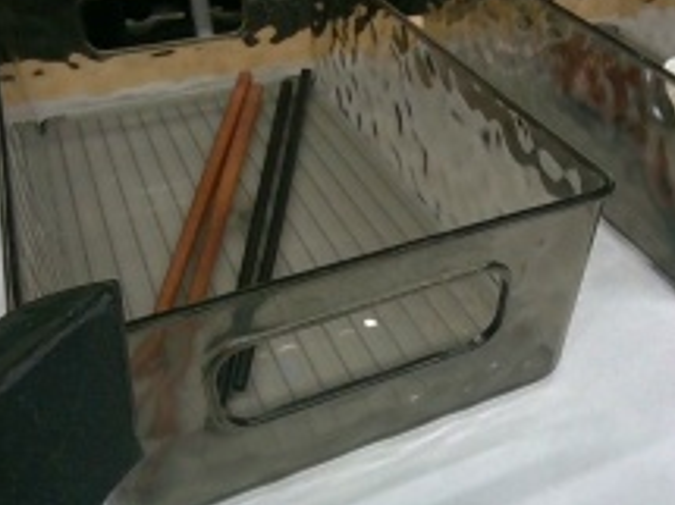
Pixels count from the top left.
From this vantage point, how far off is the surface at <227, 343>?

0.161 m.

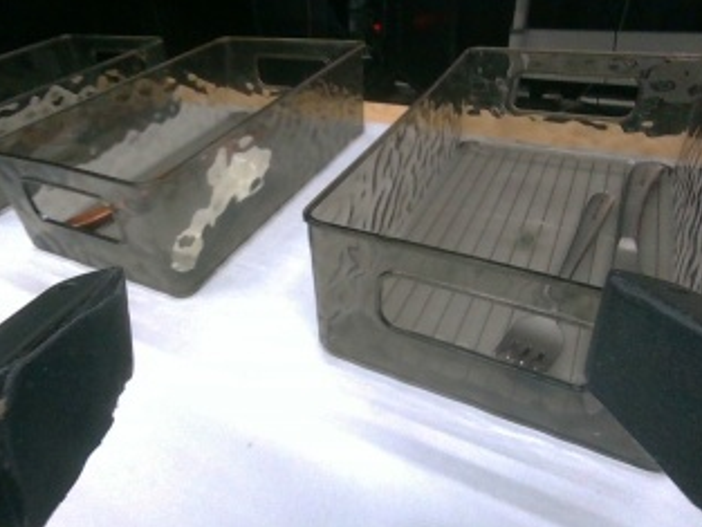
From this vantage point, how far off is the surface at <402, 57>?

1.914 m.

